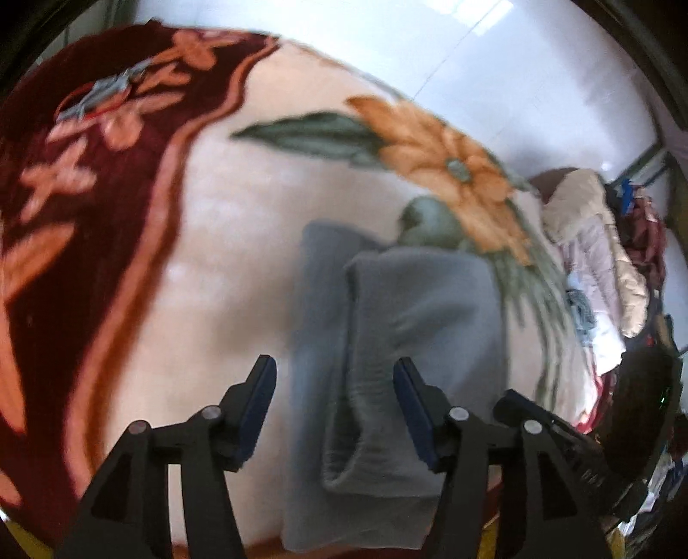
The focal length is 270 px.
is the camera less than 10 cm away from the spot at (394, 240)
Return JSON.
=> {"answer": false}
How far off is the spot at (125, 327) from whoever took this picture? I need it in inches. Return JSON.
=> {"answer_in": 4.4}
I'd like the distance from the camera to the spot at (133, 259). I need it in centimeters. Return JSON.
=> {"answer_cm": 12.9}
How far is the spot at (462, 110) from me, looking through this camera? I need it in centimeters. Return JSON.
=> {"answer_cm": 60.2}
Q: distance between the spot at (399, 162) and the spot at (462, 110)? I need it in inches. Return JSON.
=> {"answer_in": 21.0}
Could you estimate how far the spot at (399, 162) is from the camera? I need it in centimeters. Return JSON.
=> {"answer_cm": 36.3}
